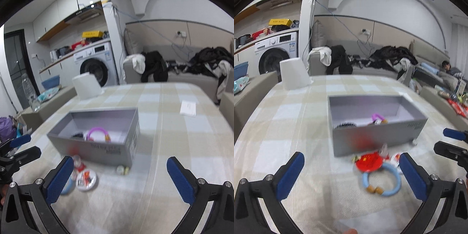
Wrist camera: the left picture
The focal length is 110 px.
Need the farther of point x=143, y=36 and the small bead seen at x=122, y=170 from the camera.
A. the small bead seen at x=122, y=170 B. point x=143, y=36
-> B.
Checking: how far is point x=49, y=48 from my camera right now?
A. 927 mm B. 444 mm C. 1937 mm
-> C.
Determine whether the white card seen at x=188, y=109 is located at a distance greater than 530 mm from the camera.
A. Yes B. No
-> B.
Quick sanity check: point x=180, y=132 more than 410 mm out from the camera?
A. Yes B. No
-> B.
